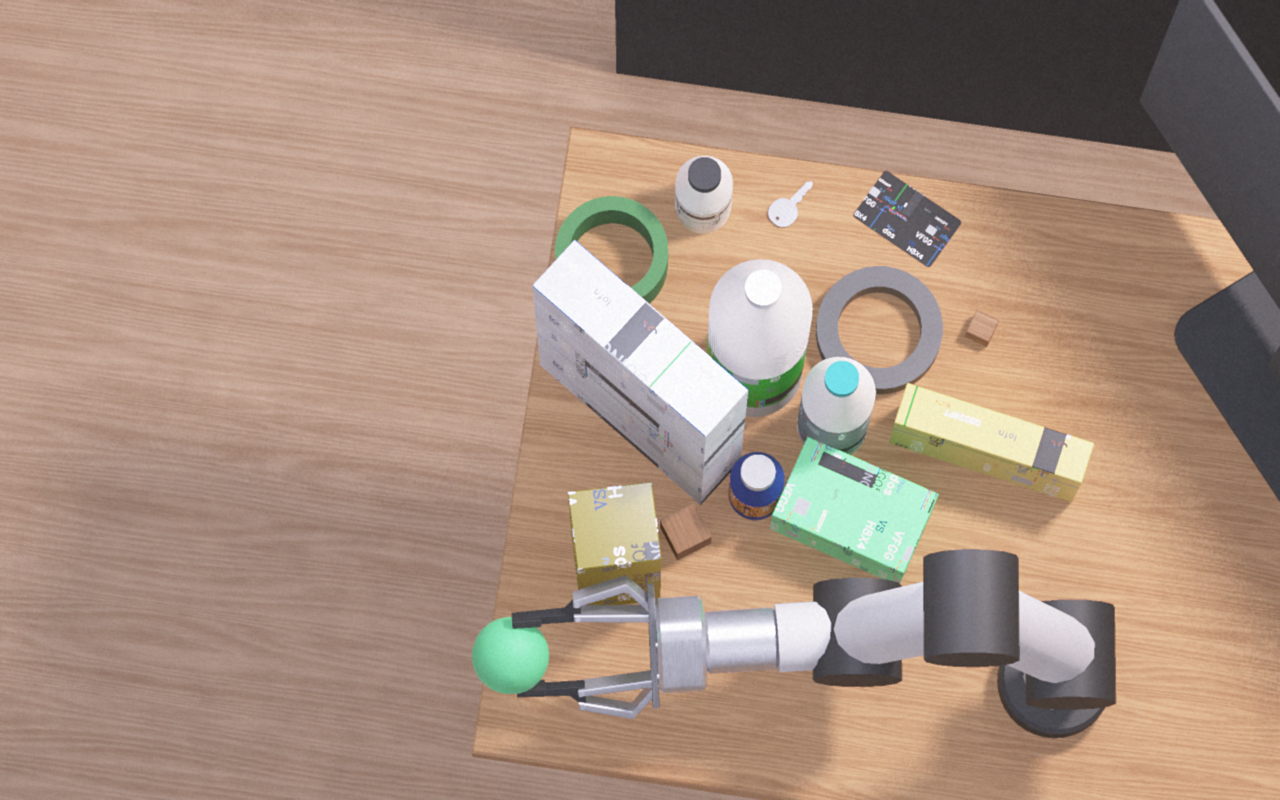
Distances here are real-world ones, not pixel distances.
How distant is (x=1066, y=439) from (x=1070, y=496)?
0.257ft

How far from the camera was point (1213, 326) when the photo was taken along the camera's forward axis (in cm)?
392.9

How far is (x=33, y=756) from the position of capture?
475.6cm

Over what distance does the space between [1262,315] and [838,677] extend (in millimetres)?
543

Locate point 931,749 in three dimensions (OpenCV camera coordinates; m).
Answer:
(0.260, 0.311, 3.856)

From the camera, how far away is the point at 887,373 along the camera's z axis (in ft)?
12.812

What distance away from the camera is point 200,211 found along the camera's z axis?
4889 mm

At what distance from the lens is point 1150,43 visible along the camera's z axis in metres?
4.529

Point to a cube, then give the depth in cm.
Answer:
[981,328], 391.5 cm

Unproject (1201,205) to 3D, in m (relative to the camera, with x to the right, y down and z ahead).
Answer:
(0.634, -0.220, 4.891)

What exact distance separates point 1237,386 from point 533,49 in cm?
127.0

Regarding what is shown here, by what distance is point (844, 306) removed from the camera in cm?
392.7

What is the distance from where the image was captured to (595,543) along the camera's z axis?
3688mm

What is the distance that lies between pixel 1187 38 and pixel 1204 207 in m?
1.244

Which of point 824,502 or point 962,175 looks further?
point 962,175

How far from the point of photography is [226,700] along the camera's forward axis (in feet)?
15.647

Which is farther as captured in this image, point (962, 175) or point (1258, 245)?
point (962, 175)

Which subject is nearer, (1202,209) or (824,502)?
(824,502)
